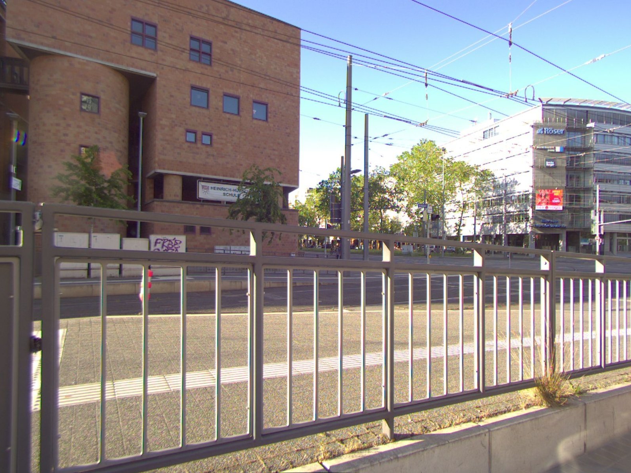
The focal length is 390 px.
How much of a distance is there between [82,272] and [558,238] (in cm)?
7338

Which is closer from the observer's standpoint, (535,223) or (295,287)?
(295,287)

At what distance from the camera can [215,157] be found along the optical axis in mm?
30426

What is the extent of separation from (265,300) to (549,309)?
235 inches

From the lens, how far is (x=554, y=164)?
220 ft

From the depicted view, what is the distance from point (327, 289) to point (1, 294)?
7874 millimetres

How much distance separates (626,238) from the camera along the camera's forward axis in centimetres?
6993

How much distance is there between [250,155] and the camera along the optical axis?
32.2m

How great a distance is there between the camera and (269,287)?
11.9 meters

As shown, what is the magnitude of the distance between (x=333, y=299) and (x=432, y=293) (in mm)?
3219

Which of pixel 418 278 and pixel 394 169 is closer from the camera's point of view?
pixel 418 278

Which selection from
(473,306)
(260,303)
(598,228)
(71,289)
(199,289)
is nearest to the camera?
(473,306)

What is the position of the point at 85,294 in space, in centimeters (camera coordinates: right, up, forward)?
(-566, -138, 951)

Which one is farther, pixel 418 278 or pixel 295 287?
pixel 418 278

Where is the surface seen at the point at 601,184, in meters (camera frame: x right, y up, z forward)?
(49.01, 8.55, 66.88)

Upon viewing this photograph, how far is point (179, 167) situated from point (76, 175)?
354 inches

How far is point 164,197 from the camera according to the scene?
2819cm

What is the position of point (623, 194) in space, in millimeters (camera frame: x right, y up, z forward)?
(55565, 7262, 70428)

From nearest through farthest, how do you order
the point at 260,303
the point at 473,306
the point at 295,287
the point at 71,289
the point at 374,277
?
1. the point at 473,306
2. the point at 260,303
3. the point at 71,289
4. the point at 295,287
5. the point at 374,277

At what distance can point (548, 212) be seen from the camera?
66.6 metres

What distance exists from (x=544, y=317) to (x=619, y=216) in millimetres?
79337

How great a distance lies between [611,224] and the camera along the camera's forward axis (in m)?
67.0

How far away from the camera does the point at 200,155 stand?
97.5 ft
